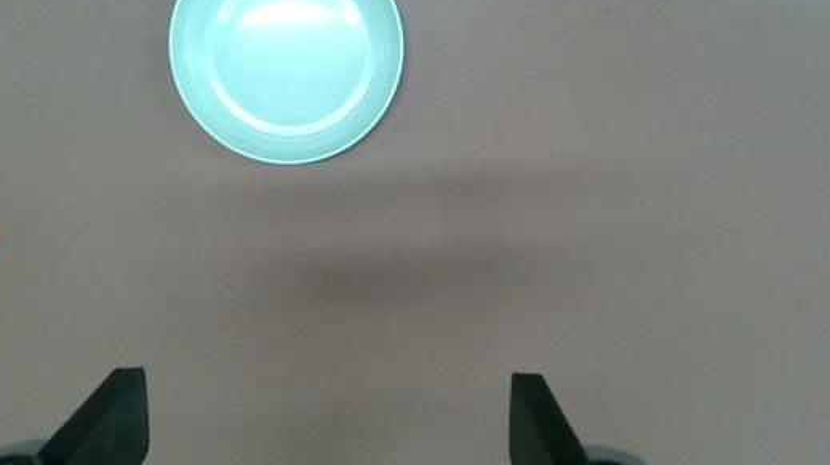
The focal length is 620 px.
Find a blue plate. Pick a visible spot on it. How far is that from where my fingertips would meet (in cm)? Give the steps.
Where the fingertips would meet: at (334, 385), depth: about 16.4 cm
Blue plate: at (287, 31), depth: about 54.5 cm
Ahead = object depth - fingertip depth = 54.5 - 16.4 = 38.1 cm
Right of the fingertips: about -6.7 cm
Down from the fingertips: about -17.4 cm
Straight-line distance = sqrt(ahead^2 + right^2 + down^2) = sqrt(38.1^2 + (-6.7)^2 + (-17.4)^2) = 42.4 cm
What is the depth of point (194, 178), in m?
0.566
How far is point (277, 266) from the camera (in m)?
0.579
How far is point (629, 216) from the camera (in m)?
0.580
